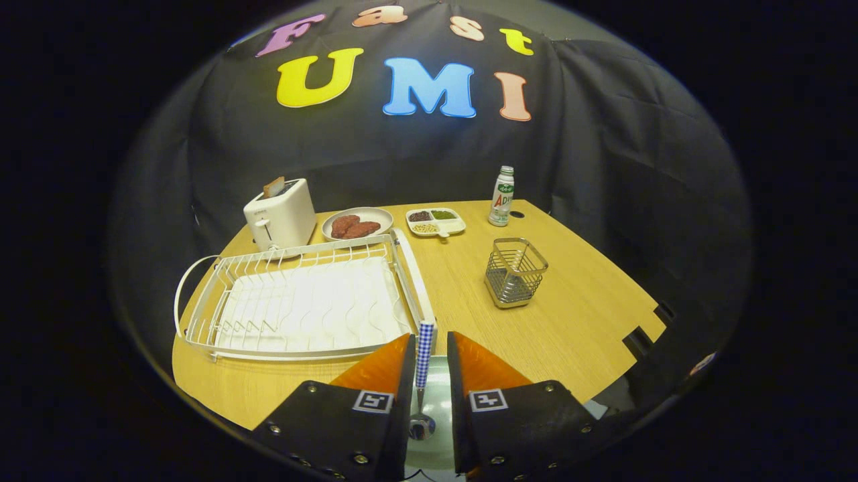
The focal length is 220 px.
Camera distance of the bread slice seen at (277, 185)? Looks like 42.5 cm.
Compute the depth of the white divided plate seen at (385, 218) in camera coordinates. It's 60.9 cm away.
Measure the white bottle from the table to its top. Its top is 18.6 cm up.
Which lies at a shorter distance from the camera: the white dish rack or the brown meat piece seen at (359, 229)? The nearer one is the white dish rack.
